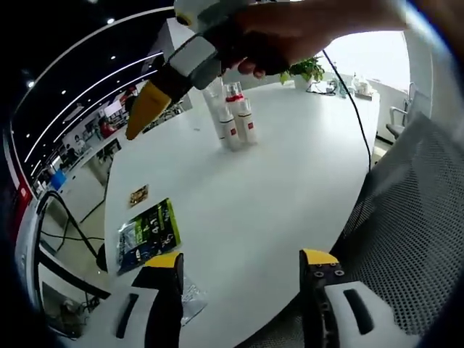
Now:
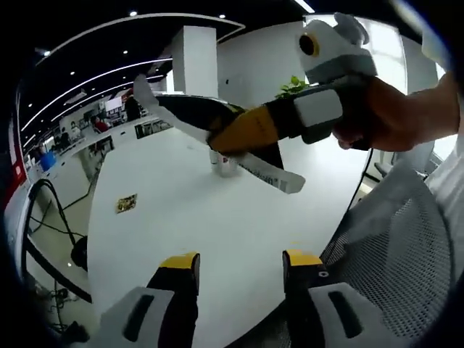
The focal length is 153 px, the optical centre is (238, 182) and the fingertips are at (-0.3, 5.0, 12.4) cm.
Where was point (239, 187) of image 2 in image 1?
[251, 158]
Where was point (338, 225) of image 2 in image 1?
[360, 191]
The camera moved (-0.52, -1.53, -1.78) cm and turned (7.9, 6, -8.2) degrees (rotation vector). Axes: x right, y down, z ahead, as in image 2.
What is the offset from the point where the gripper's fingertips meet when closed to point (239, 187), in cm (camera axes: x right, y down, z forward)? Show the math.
Same point in image 1: (251, 158)
Lens distortion: small
Without the rotation = (251, 158) rotated by (-7.9, -6, 8.2) degrees = (237, 180)
Parallax in y = 180 - 187 = -7 px, too small to triangulate
Estimated depth ≈ 36.7 cm
Right of the camera = (x - centre x) · depth / focal length = (239 - 238) · 36.7 / 153 = 0.2 cm
Down from the camera = (y - centre y) · depth / focal length = (187 - 182) · 36.7 / 153 = 1.2 cm
From the fingertips = (right, down, depth) - fingertips = (0.2, 1.2, 36.7) - (-0.3, 5.0, 12.4) = (0.5, -3.8, 24.3) cm
If I closed now, would that point be between the fingertips? no
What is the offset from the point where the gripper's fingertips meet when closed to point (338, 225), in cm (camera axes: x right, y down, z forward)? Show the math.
Same point in image 1: (360, 191)
Lens distortion: too large to triangulate
Estimated depth ≈ 24.8 cm
Right of the camera ≈ 19.8 cm
Down from the camera ≈ 8.6 cm
From the fingertips = (right, down, depth) - fingertips = (19.8, 8.6, 24.8) - (-0.3, 5.0, 12.4) = (20.1, 3.6, 12.4) cm
If I closed now, would that point be between the fingertips? no
